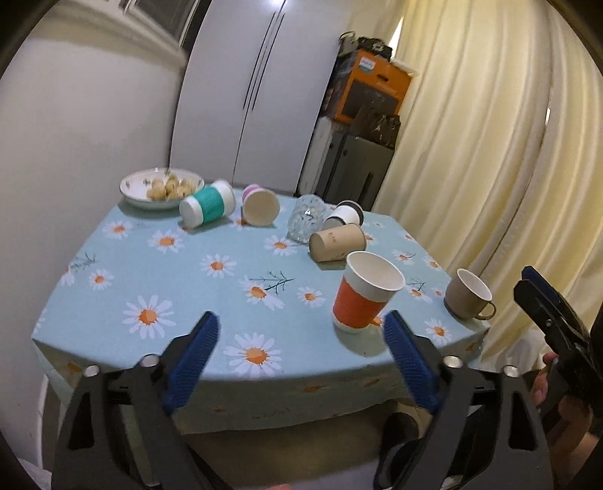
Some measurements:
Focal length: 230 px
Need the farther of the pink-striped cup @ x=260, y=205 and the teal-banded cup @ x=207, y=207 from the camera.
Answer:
The pink-striped cup
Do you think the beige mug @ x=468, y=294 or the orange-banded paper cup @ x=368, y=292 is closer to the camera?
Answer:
The orange-banded paper cup
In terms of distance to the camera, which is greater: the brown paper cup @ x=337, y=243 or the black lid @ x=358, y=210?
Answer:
The black lid
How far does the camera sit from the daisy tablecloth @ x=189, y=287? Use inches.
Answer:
11.1 inches
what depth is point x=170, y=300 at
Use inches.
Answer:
9.9 inches
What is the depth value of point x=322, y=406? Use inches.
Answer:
12.5 inches
